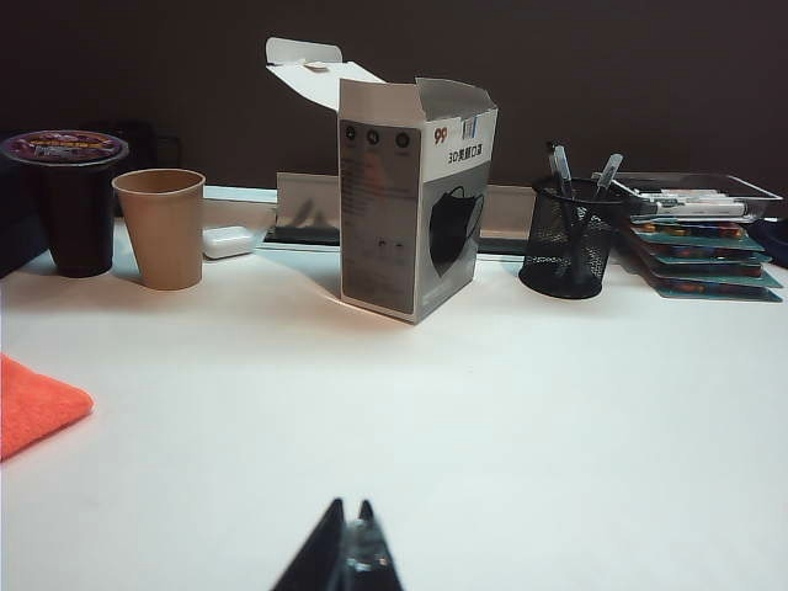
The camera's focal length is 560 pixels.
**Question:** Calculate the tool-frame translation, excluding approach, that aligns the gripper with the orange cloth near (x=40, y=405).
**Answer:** 21.2 cm left; 14.1 cm down

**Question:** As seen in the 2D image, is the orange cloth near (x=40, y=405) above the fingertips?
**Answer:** yes

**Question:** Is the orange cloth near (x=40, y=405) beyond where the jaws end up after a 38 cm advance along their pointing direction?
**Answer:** no

